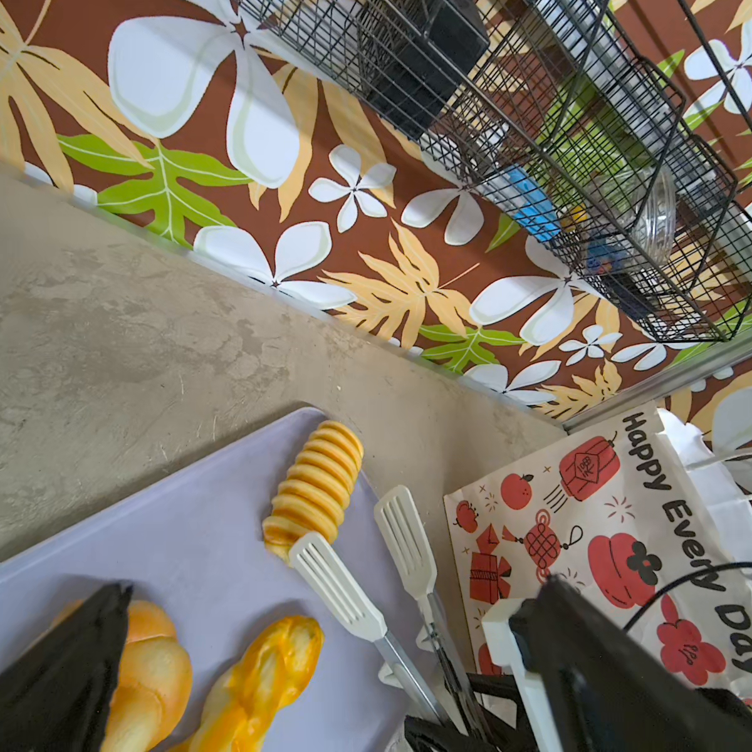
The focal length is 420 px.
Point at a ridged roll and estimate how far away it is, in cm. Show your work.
Pixel: (313, 497)
Endpoints: (283, 480), (348, 505)
Size in pixels = sqrt((348 - 283)^2 + (505 - 480)^2) = 70 px
Physical size ≈ 6.6 cm
Depth = focal length * physical size / size in pixels = 420 * 6.6 / 70 = 39.6 cm
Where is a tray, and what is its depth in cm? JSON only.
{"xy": [175, 539], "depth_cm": 33.2}
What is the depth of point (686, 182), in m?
0.447
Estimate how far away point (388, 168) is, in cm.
46.3
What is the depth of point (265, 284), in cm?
57.9
